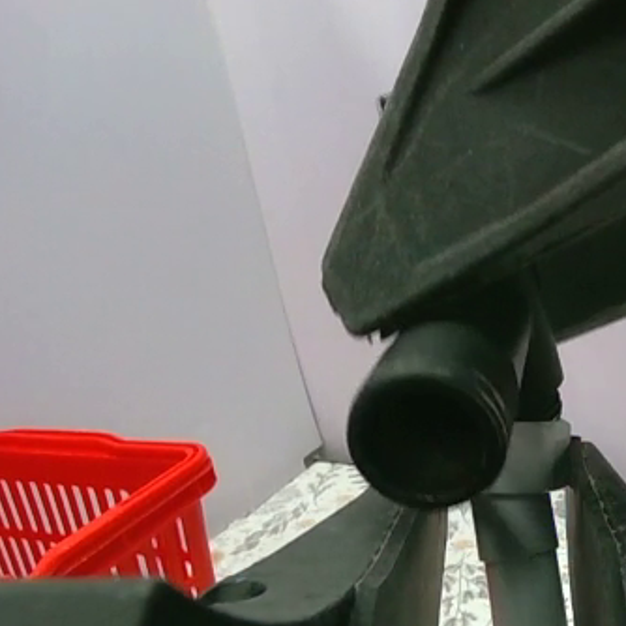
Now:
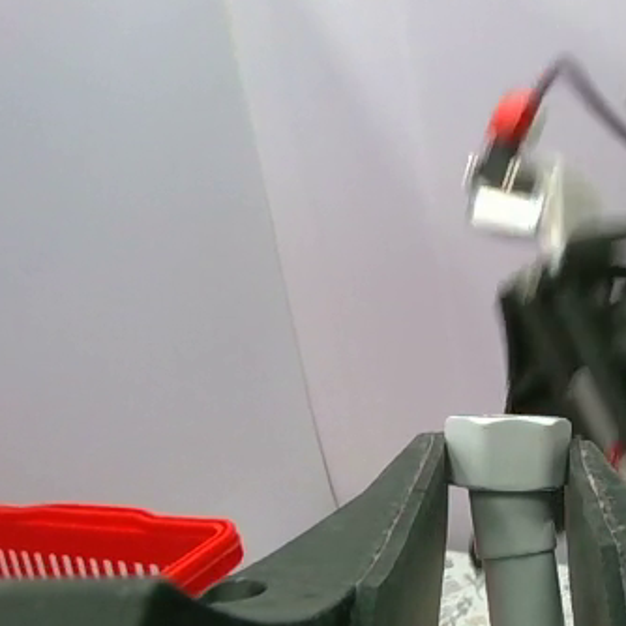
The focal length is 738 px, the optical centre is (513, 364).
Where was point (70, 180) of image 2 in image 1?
[17, 84]
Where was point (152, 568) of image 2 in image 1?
[122, 494]
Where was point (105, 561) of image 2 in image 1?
[74, 487]
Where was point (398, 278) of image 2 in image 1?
hidden
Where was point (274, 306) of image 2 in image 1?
[247, 224]
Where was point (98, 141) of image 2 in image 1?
[46, 40]
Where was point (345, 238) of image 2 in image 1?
[320, 151]
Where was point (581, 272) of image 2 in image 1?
moved
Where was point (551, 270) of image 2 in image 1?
moved
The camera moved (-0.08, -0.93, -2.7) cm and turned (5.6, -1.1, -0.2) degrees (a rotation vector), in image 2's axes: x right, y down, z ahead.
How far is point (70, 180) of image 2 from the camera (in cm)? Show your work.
In image 1: (17, 84)
Lens distortion: too large to triangulate
Estimated depth ≈ 70.6 cm
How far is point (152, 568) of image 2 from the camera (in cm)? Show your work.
In image 1: (122, 494)
Lens distortion: small
With the camera's turn undone = (122, 494) rotated by (-5.6, 1.1, 0.2) degrees = (131, 567)
Disparity in x = 131 − 152 = -21 px
Pixels from centre = 131 − 513 = -382 px
Depth = (focal length × move right − pixels from centre × move ahead) ÷ disparity = (738 × (-0.08) − (-382) × (-2.7)) ÷ (-21) = (-59.04 − 1031.4) ÷ (-21) = -1090.44 ÷ (-21) = 51.9 cm
